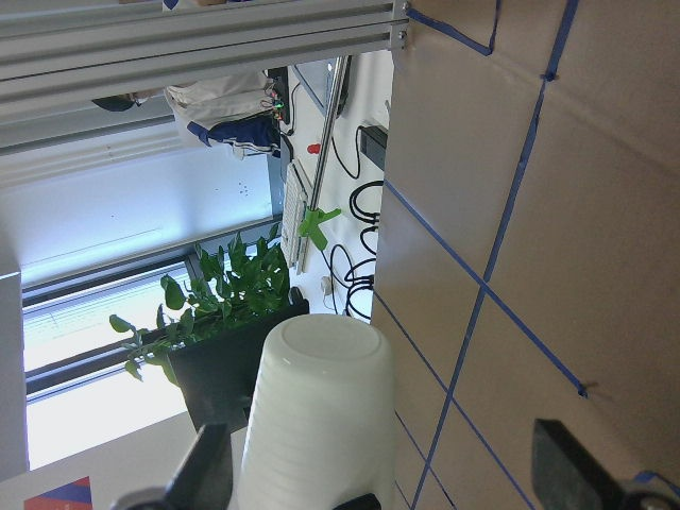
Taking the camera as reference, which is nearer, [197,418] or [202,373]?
[202,373]

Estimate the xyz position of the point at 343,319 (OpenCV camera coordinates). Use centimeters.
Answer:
(0.1, 3.0, 23.3)

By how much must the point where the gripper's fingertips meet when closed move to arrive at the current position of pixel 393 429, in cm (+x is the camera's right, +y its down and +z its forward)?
(1.1, 2.1, 6.2)

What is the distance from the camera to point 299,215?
135.1 cm

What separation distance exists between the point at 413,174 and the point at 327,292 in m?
0.782

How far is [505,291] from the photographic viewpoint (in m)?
0.551

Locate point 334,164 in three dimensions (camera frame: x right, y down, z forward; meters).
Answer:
(-0.018, -0.201, 1.093)

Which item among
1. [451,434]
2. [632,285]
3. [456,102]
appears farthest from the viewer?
[451,434]

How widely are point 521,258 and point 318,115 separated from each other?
27.24 inches

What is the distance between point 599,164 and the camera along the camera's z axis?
39.3 centimetres

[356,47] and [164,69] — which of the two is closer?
[164,69]

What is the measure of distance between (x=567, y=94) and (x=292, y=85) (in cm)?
88.1

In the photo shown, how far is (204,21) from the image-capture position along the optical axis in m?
0.461

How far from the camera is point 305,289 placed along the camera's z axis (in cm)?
165.1

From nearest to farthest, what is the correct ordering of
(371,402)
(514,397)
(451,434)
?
(371,402) → (514,397) → (451,434)

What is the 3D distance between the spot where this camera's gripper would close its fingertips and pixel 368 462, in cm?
5.3

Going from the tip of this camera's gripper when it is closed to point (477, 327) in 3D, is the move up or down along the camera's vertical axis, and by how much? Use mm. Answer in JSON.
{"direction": "down", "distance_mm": 34}

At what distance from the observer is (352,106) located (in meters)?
0.925

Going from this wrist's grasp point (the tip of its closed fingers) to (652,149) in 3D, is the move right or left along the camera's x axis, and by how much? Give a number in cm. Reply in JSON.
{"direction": "right", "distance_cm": 20.9}

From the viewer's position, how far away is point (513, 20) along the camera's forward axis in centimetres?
42.8

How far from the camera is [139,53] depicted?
451 mm

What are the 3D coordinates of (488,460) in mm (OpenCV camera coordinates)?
(207, 291, 699)

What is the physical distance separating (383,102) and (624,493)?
771 millimetres

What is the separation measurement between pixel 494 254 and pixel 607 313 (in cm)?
14.3

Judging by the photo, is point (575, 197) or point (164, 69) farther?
point (164, 69)

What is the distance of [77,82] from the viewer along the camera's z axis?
0.443m

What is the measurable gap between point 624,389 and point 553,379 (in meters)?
0.090
